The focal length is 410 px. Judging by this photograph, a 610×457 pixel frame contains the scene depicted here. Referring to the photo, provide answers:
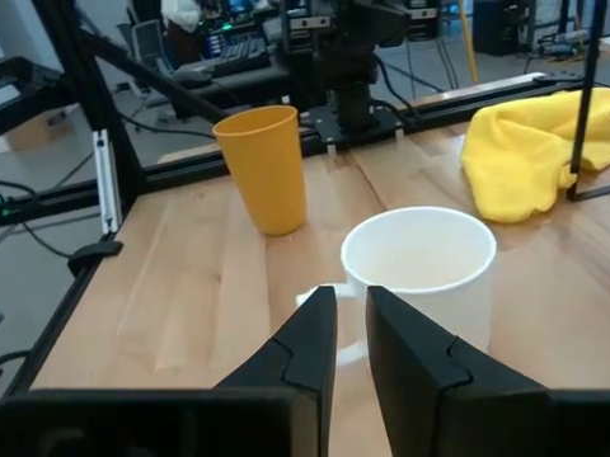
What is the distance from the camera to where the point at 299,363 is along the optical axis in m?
0.065

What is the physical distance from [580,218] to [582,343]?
0.523 feet

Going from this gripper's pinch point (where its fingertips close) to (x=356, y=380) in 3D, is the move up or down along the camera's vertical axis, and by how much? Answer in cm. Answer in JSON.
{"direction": "down", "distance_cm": 8.1}

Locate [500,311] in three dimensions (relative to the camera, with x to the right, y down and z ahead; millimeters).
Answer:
(142, 61, 295)

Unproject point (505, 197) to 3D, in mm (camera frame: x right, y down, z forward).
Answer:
(197, -31, 398)

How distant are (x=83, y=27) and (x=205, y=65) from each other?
64.6 cm

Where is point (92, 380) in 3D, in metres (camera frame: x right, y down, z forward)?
(-0.163, 0.116, 0.318)

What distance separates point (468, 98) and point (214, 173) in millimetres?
422

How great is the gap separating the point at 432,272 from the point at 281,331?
209 mm

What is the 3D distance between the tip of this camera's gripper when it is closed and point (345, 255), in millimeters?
128

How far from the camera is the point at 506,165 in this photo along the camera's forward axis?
1.477 ft

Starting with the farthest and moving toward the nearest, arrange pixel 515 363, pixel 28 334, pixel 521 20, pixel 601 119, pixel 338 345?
pixel 521 20 → pixel 601 119 → pixel 28 334 → pixel 338 345 → pixel 515 363

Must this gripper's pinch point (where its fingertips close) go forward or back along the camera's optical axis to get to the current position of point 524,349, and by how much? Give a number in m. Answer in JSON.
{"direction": "forward", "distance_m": 0.155}

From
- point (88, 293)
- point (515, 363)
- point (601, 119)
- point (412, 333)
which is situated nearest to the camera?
point (412, 333)

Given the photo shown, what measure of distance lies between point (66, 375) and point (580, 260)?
419 mm

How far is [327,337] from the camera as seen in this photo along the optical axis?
76mm

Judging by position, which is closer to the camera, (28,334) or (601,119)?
(28,334)

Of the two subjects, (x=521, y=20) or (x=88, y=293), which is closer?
(x=88, y=293)

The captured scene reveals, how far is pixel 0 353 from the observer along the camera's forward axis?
34.4cm

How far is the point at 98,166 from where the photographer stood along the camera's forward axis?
56.9 cm

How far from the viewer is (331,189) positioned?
0.525 metres

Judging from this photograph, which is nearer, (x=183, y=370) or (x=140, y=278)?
(x=183, y=370)

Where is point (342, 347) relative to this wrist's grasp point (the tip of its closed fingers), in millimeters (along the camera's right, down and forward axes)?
(14, 66, 187)

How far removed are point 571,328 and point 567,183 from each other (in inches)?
6.87

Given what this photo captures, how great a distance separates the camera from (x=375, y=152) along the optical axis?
599 millimetres

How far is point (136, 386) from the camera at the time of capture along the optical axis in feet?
0.997

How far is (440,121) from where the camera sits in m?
0.640
